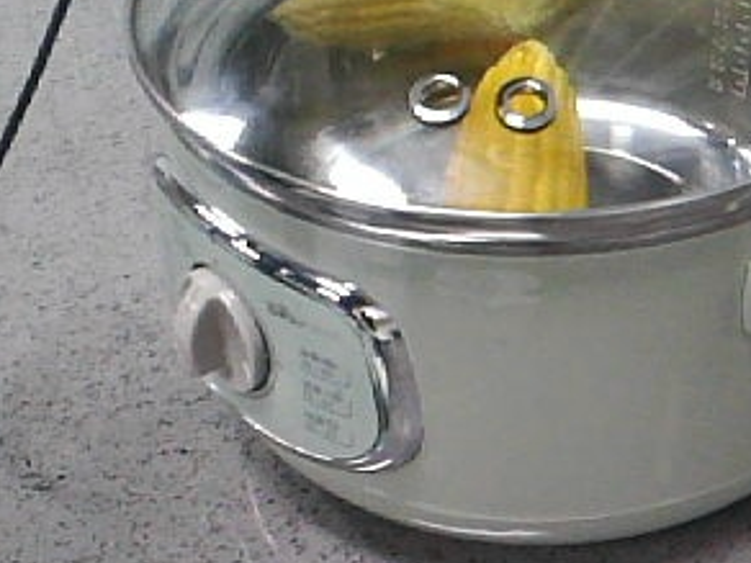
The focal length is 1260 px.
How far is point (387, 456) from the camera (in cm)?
36.2
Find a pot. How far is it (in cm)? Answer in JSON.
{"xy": [597, 368], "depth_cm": 33.7}
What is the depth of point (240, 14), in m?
0.414
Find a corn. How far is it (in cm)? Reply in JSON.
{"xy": [507, 168], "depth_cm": 37.6}
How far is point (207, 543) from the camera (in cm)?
42.3
